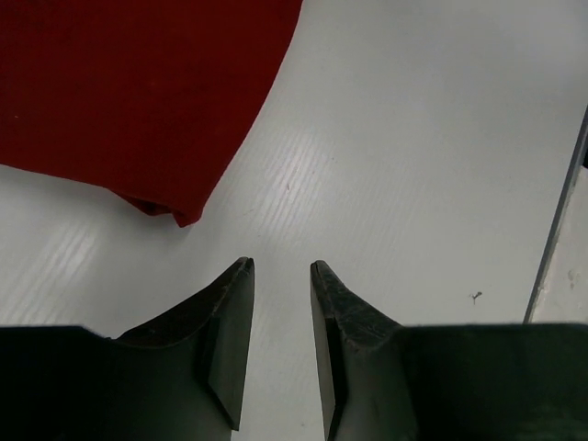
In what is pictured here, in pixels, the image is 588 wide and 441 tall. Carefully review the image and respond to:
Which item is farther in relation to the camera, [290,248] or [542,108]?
[542,108]

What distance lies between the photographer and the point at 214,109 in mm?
196

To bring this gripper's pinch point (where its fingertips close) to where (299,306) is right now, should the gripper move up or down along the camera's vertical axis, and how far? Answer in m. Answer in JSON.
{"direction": "down", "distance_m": 0.037}

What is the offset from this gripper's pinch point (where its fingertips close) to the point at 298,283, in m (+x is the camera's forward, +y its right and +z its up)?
(0.085, 0.007, -0.021)

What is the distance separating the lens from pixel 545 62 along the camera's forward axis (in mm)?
358

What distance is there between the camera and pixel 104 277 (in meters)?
0.186

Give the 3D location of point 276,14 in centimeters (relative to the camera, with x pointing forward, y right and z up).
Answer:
(21.1, -1.2, 12.5)

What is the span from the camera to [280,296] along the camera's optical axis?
229 millimetres

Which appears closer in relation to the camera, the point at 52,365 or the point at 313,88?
the point at 52,365

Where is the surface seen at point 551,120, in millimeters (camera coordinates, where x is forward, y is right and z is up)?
(361, 259, 107)

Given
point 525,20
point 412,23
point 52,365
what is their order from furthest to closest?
point 525,20 > point 412,23 > point 52,365

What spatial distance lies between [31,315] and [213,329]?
147mm

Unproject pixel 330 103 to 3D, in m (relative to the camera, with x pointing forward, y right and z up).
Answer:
(0.246, 0.023, 0.084)

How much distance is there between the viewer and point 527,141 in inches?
13.51

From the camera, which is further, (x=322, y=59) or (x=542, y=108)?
(x=542, y=108)

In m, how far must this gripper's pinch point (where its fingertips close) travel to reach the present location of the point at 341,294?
0.052

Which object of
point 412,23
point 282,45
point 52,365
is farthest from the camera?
point 412,23

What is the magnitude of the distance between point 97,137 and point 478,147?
29.2 cm

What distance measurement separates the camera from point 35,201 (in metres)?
0.174

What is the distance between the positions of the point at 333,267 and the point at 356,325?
0.551 feet

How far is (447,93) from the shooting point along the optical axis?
0.296 m

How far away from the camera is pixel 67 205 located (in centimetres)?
17.9

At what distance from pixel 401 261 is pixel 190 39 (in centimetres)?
20.4

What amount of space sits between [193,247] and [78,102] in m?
0.092

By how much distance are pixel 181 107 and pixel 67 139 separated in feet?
0.183

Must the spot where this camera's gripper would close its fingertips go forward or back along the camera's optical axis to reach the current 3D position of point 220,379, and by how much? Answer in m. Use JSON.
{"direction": "back", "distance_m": 0.070}

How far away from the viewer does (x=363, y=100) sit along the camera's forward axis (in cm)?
25.8
